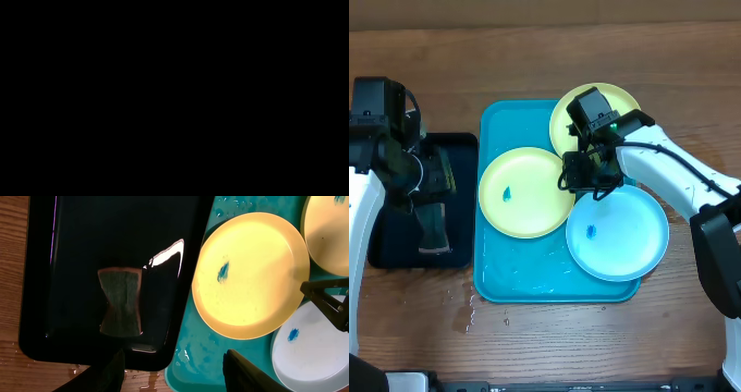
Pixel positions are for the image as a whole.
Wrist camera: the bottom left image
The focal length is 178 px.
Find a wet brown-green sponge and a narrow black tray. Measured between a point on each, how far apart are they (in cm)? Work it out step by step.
Wet brown-green sponge: pixel (120, 302), depth ≈ 22.9 cm
Narrow black tray: pixel (81, 239), depth ≈ 22.6 cm
Difference across the image ≈ 9.5 cm
Depth difference = 22.9 − 22.6 = 0.3 cm
Distance = √(difference across the image² + depth difference²) = √(9.5² + 0.3²) = 9.5 cm
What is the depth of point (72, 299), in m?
0.240
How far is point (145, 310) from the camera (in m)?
0.261
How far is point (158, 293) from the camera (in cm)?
25.8
